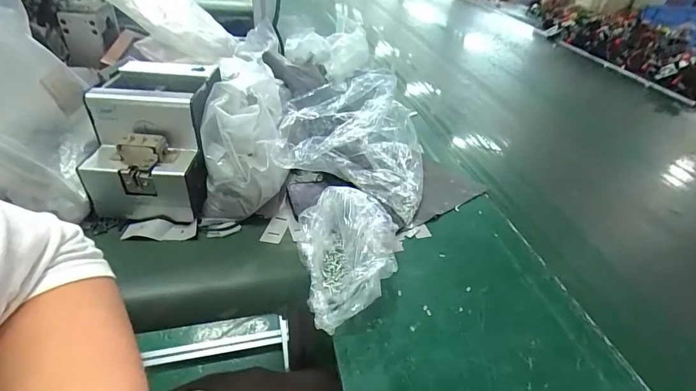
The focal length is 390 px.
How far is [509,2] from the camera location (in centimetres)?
218.7

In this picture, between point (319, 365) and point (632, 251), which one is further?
point (632, 251)

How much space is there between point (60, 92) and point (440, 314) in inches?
21.54

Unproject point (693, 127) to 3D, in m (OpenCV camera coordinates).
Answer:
(0.887, -0.174, 0.988)

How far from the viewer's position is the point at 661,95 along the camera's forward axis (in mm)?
1086

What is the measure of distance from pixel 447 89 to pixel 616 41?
2.216 feet

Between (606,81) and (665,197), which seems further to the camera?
(606,81)

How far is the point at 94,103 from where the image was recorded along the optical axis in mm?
459

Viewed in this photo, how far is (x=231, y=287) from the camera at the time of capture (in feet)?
1.439

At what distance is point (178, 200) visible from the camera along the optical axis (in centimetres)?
47.3

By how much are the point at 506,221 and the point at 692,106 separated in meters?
0.840

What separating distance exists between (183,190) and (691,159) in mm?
1235

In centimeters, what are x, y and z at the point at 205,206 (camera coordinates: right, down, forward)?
(-18.3, 1.4, 49.5)

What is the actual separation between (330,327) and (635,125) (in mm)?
1133

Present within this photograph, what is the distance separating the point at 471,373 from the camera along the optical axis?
1.210 ft

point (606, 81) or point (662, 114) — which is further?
point (606, 81)

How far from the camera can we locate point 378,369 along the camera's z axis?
0.366 metres

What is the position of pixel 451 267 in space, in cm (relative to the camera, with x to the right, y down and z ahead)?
(12.8, 9.0, 47.7)

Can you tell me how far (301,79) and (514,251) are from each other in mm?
427

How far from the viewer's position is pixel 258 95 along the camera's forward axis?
19.72 inches

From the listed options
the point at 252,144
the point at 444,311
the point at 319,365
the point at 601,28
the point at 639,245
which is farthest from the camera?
the point at 601,28

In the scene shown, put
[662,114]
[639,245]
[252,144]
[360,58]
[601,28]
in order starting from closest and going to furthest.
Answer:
[252,144] → [360,58] → [662,114] → [639,245] → [601,28]

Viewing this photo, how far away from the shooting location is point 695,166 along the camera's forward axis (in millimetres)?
1009
